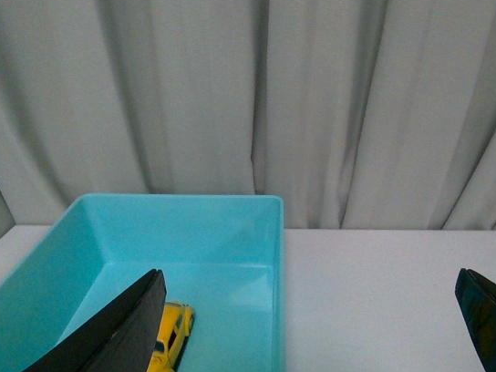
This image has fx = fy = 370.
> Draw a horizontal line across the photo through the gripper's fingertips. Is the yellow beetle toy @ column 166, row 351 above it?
No.
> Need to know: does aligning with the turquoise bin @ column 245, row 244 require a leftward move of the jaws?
Yes.
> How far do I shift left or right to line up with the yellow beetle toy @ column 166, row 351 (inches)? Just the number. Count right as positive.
-4.2
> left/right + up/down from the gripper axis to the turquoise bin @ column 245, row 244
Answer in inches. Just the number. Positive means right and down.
-1.7, 8.5
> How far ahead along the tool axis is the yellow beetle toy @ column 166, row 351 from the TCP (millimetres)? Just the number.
139
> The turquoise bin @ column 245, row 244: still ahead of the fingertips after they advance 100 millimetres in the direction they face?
Yes.
